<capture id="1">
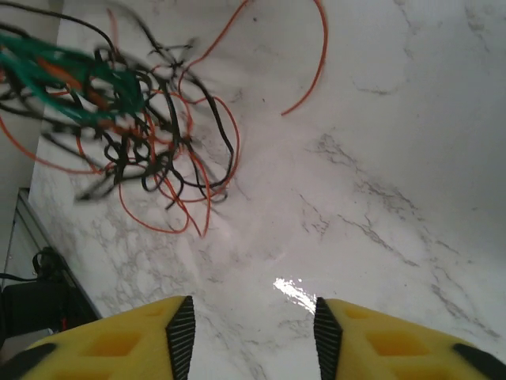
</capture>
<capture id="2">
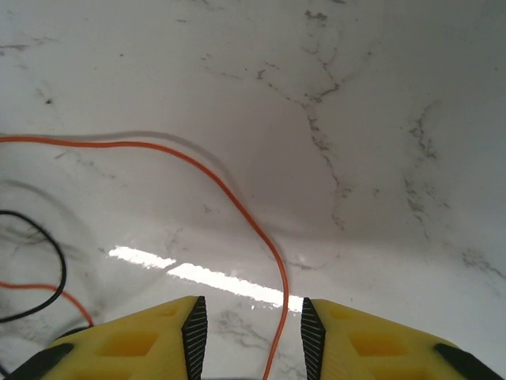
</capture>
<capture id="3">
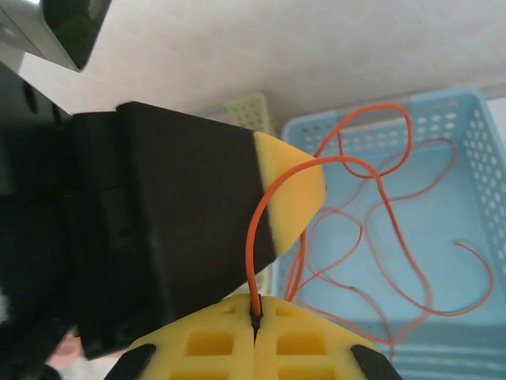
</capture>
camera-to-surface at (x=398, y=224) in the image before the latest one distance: 11.3 cm
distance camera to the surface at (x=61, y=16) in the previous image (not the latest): 10.4 cm
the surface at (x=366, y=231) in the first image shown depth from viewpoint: 16.5 cm
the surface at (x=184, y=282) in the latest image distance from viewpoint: 7.8 cm
